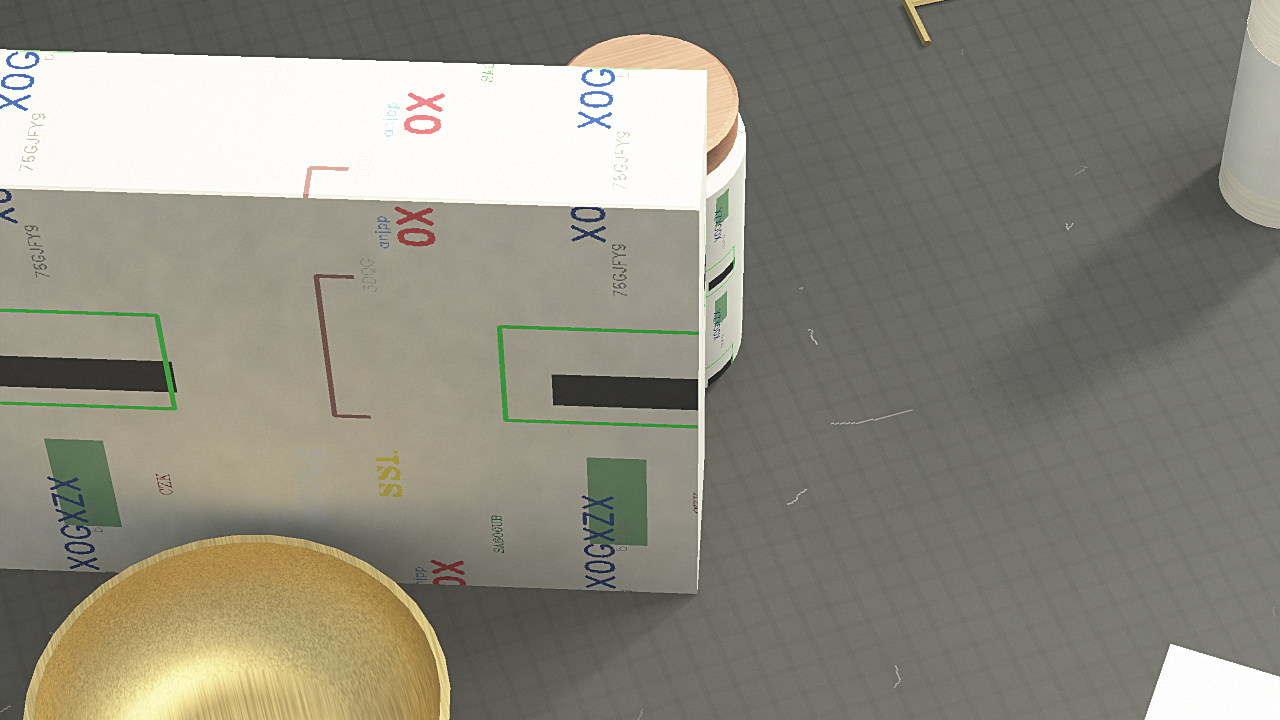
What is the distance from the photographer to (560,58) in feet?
4.078

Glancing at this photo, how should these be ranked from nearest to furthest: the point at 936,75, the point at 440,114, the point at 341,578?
1. the point at 440,114
2. the point at 341,578
3. the point at 936,75

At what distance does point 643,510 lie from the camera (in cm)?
104.7

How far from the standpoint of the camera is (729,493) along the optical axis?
1.109 metres

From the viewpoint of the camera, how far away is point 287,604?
41.74 inches

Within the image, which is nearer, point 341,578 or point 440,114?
point 440,114

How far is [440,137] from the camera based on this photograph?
953 mm

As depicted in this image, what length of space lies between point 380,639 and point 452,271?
0.487ft

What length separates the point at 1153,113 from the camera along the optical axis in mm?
1221

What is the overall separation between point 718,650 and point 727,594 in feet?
0.075

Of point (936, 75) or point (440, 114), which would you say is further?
point (936, 75)

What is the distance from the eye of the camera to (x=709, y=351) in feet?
3.664

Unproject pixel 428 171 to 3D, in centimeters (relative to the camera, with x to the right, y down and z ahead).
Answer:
(-6.2, -5.5, 94.5)

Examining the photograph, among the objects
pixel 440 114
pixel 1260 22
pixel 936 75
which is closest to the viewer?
pixel 440 114

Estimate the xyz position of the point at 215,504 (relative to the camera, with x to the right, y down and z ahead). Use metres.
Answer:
(-0.138, 0.047, 1.057)

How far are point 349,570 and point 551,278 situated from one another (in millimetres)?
143

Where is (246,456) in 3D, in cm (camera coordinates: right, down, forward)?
(-12.6, 3.1, 103.6)

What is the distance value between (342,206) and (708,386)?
232 mm

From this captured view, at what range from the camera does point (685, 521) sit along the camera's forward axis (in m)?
1.050

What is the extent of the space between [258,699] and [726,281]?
0.210 m

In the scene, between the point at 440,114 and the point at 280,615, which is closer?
the point at 440,114

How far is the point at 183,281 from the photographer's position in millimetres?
971

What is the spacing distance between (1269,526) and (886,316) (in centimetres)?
15.7
